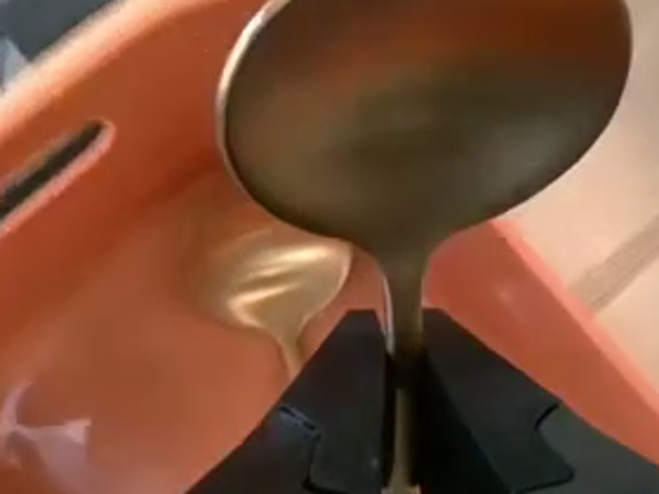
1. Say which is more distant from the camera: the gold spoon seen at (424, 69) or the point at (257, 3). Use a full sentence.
Of the gold spoon seen at (424, 69) and the point at (257, 3), the one sitting further away is the point at (257, 3).
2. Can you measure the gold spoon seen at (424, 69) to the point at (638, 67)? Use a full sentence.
The segment joining the gold spoon seen at (424, 69) and the point at (638, 67) has a length of 14.3 cm.
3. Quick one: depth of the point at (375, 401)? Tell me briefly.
The depth at the point at (375, 401) is 7.7 cm.
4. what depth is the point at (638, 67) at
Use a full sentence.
In this image, the depth of the point at (638, 67) is roughly 20.3 cm.
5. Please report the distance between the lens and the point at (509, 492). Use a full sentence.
From the lens, the point at (509, 492) is about 6.1 cm away.
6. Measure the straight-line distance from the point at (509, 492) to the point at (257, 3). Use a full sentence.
distance from the point at (509, 492) to the point at (257, 3) is roughly 8.4 cm
